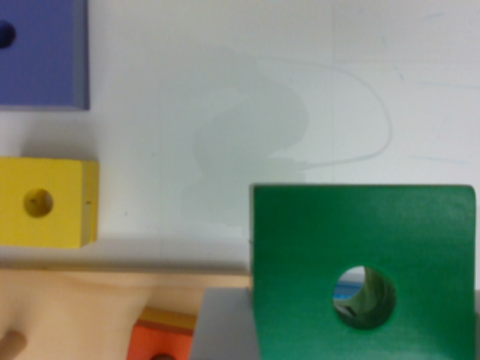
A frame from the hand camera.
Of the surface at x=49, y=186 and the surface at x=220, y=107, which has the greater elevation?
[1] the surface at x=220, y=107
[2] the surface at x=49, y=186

2

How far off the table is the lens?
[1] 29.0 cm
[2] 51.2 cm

1

